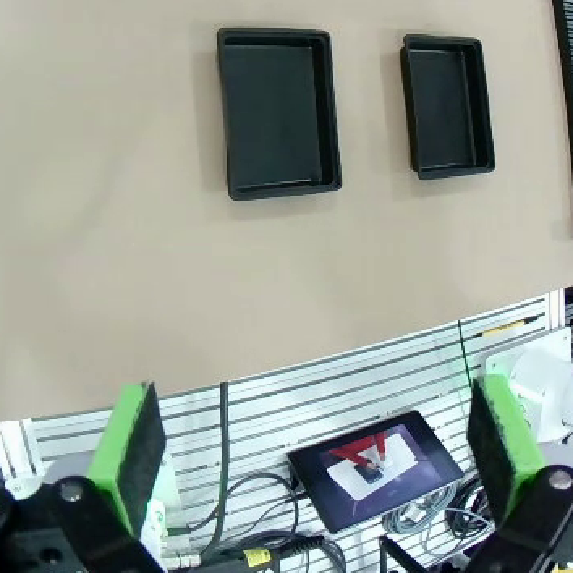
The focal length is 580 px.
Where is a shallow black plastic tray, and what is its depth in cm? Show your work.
Pixel: (442, 67)
Edge pixels: (439, 38), (454, 175)
Span in the image = sqrt((454 - 439)^2 + (175 - 38)^2) = 138 px
Real span ≈ 18.8 cm
Depth = focal length * real span / span in the image = 580 * 18.8 / 138 = 79.0 cm
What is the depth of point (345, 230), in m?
0.718
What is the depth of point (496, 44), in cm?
83.6
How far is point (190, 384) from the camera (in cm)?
62.9
